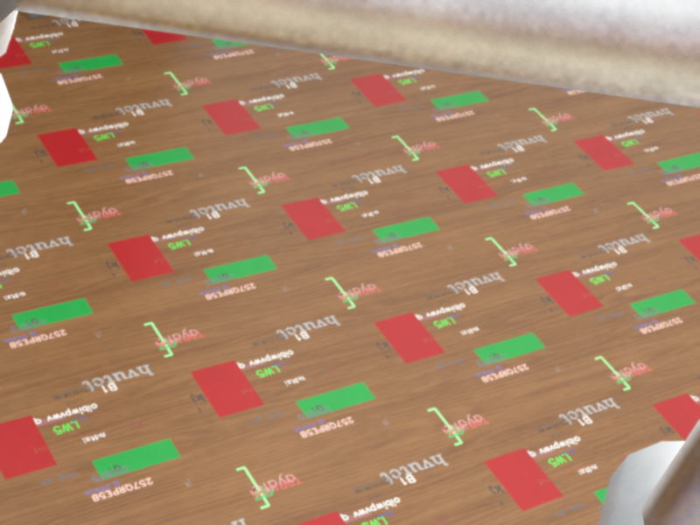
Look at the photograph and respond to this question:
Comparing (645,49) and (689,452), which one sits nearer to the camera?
(645,49)

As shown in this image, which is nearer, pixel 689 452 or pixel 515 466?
pixel 689 452

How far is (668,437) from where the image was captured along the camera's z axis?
2053mm

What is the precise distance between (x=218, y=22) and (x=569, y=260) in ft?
5.787

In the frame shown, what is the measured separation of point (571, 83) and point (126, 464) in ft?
4.419

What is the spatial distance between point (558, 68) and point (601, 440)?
58.47 inches

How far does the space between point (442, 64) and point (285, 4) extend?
70mm

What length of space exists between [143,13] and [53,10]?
0.045 metres

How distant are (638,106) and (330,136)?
0.617 meters

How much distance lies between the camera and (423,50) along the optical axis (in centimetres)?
61.0

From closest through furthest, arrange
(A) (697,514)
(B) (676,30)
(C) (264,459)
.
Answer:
(B) (676,30), (A) (697,514), (C) (264,459)

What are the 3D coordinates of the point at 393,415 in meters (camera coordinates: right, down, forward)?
(0.059, 0.208, 2.006)

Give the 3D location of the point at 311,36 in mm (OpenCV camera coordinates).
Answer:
(-16, -95, 616)

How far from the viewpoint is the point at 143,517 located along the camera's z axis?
1.803 meters

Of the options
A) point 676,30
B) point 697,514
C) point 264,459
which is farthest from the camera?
point 264,459

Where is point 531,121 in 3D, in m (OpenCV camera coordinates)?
(0.325, -0.253, 2.636)

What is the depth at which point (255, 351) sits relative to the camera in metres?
2.063

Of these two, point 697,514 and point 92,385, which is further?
point 92,385

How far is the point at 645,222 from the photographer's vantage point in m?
2.446

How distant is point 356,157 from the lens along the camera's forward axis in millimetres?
2467

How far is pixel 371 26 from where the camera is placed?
0.605 metres

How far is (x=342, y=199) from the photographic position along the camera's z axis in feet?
7.768

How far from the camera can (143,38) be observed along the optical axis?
8.702 feet
